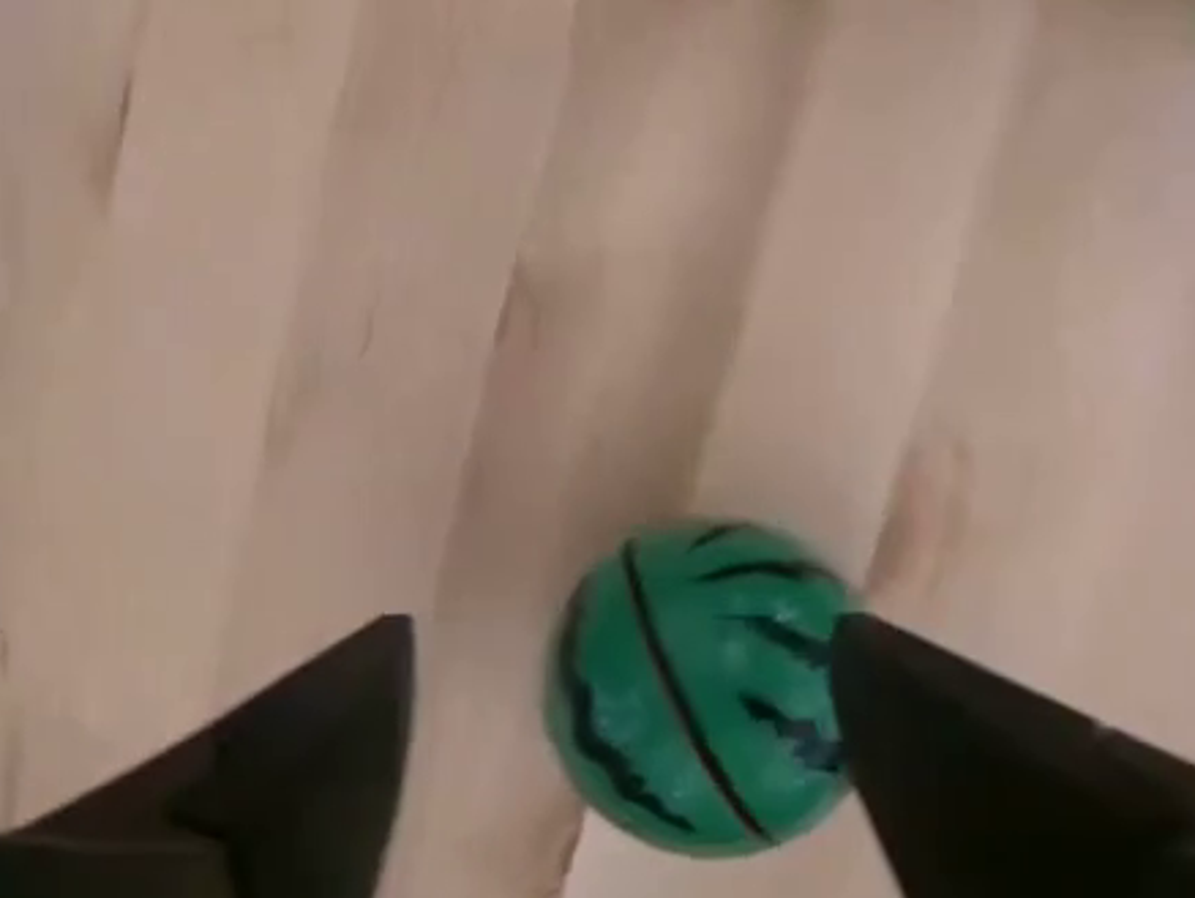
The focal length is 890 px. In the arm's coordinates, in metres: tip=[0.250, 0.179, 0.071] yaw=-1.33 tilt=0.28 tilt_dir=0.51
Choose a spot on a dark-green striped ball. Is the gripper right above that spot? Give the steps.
Dark-green striped ball: pixel (702, 681)
Spot straight below the gripper: (632, 585)
Error right in the picture ≈ 0.012 m
Error up in the picture ≈ -0.013 m
Picture right, in the arm's axes = (cos(yaw), sin(yaw)) = (cos(-1.33), sin(-1.33)) = (0.238, -0.971)
Picture up, in the arm's axes = (-sin(yaw), cos(yaw)) = (0.971, 0.238)
Move = error right · picture right + error up · picture up = 0.012 · (0.238, -0.971) + (-0.013) · (0.971, 0.238) = (-0.010, -0.015) m
New position = tip + move = (0.250, 0.179) + (-0.010, -0.015) = (0.240, 0.164) m
Distance to move = √((-0.010)² + (-0.015)²) = 0.018 m
Lined up (within 0.02 m)? 0.018 < 0.02, so yes
